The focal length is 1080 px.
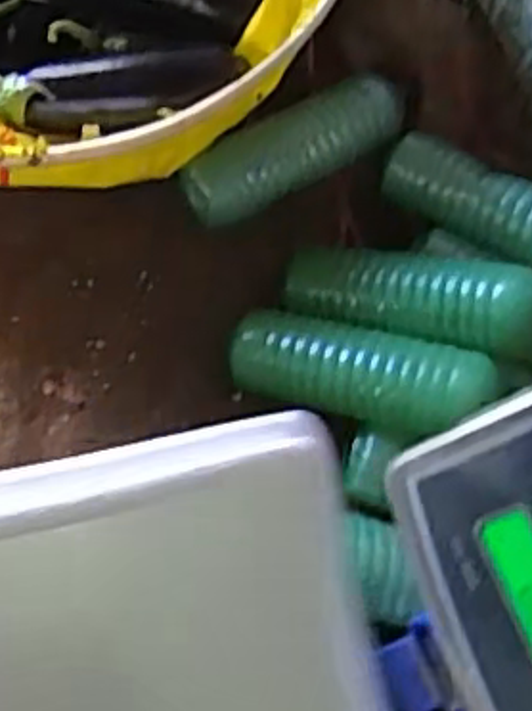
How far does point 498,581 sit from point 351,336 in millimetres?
442

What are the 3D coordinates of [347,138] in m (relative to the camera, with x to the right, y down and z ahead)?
(0.075, -0.200, 0.990)

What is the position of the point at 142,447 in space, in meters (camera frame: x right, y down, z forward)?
(-0.056, 0.040, 0.490)

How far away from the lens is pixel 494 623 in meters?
0.473

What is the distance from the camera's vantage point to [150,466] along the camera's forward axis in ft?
1.587

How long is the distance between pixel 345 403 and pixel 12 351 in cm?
28.2

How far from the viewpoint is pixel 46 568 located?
60.8cm

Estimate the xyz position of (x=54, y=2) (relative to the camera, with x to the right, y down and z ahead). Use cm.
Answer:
(-17.9, -29.9, 87.6)

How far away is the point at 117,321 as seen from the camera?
94.6 centimetres

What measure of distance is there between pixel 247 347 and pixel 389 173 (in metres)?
0.221

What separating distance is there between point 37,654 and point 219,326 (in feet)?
1.278

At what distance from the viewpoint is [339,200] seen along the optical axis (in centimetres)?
100.3

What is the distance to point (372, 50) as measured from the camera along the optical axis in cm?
102.7

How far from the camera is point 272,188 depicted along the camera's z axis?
98.9cm

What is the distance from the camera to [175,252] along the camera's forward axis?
0.982m

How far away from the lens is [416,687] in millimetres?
832
